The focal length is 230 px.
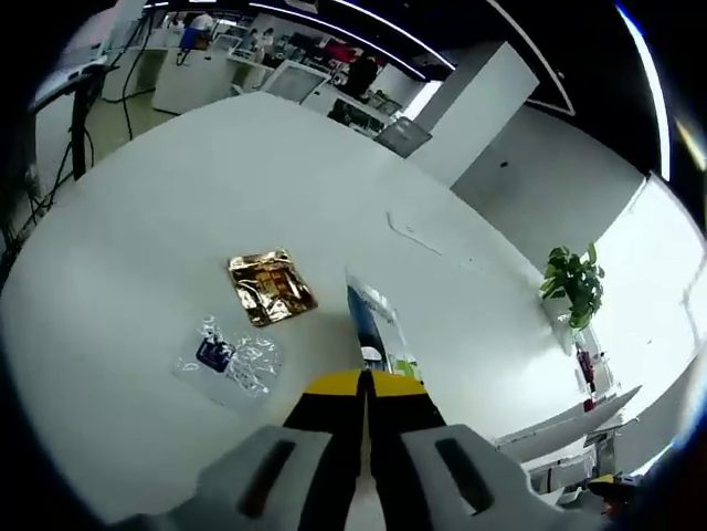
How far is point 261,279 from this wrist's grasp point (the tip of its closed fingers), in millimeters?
105

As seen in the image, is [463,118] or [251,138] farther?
[463,118]

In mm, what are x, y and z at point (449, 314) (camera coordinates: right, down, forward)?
(126, 68, 300)

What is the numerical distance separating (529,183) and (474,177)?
95.5cm

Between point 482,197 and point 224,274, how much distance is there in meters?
3.430

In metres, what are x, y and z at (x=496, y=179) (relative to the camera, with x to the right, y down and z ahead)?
(1.944, -1.198, 2.686)

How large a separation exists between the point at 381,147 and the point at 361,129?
4.545ft

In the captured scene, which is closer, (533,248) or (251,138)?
(251,138)

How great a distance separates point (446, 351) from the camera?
0.818 ft

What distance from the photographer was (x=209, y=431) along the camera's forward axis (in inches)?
3.58

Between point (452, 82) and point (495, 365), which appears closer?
point (495, 365)

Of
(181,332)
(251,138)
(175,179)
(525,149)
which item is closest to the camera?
(181,332)

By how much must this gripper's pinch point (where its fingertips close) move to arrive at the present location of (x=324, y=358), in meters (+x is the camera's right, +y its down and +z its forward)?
(-0.023, 0.022, 0.046)

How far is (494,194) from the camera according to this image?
2701 mm

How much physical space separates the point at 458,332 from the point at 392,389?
23.9 centimetres

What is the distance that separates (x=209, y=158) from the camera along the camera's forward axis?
0.807ft

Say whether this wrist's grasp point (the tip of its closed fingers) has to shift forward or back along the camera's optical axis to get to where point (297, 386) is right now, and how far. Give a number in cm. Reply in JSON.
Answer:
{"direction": "forward", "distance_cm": 2.0}

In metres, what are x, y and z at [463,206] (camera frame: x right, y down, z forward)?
(0.456, -0.255, 0.911)

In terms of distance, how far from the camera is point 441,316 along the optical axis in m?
0.287

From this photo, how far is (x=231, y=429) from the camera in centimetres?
10.0

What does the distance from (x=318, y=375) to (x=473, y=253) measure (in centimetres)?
51.2

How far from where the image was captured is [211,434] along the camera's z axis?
0.091 meters

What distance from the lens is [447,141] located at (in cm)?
230.4

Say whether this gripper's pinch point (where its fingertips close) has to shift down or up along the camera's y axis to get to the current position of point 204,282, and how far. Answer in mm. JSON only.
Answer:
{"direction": "up", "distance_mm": 37}

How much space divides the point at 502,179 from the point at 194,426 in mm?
3515

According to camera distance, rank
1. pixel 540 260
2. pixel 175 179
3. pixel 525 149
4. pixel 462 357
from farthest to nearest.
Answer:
pixel 525 149, pixel 540 260, pixel 462 357, pixel 175 179

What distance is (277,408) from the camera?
12.6cm
